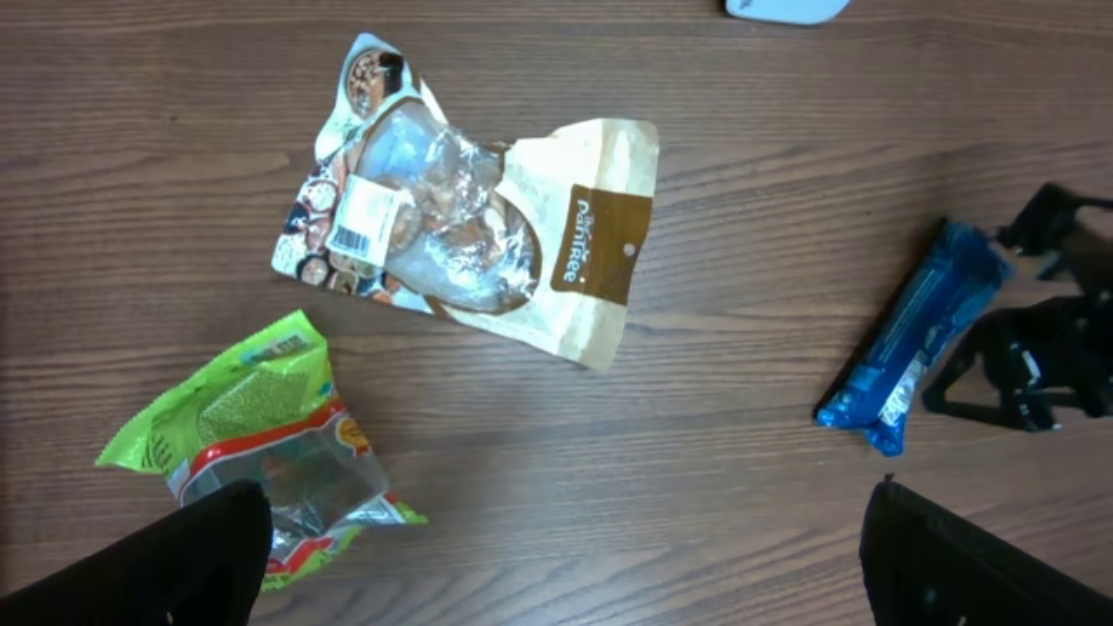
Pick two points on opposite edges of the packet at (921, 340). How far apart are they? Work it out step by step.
Actual span ≈ 17.2 cm
Edges: (861, 429), (989, 242)
Span in the image = sqrt((989 - 861)^2 + (429 - 242)^2) = 227 px
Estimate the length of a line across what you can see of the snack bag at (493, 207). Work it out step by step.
Actual span ≈ 21.3 cm
Edges: (315, 151), (637, 253)
Span in the image = sqrt((637 - 315)^2 + (253 - 151)^2) = 338 px
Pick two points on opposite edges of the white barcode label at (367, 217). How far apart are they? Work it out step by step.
Actual span ≈ 4.8 cm
Edges: (354, 258), (379, 184)
Span in the image = sqrt((379 - 354)^2 + (258 - 184)^2) = 78 px
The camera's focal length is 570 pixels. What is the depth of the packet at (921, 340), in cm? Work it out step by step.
Distance from the camera = focal length * actual span / span in the image = 570 * 17.2 / 227 = 43.2 cm
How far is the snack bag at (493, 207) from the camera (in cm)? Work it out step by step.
Distance from the camera = focal length * actual span / span in the image = 570 * 21.3 / 338 = 35.9 cm
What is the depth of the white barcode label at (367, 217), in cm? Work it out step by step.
Distance from the camera = focal length * actual span / span in the image = 570 * 4.8 / 78 = 35.1 cm
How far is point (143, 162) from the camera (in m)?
0.354
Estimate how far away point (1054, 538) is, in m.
0.440
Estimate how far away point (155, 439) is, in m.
0.306
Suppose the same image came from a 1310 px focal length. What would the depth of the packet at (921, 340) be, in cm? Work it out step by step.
Distance from the camera = focal length * actual span / span in the image = 1310 * 17.2 / 227 = 99.3 cm
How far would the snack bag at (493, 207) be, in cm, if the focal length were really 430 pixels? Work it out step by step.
Distance from the camera = focal length * actual span / span in the image = 430 * 21.3 / 338 = 27.1 cm
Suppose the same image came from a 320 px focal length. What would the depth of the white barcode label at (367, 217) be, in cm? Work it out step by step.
Distance from the camera = focal length * actual span / span in the image = 320 * 4.8 / 78 = 19.7 cm
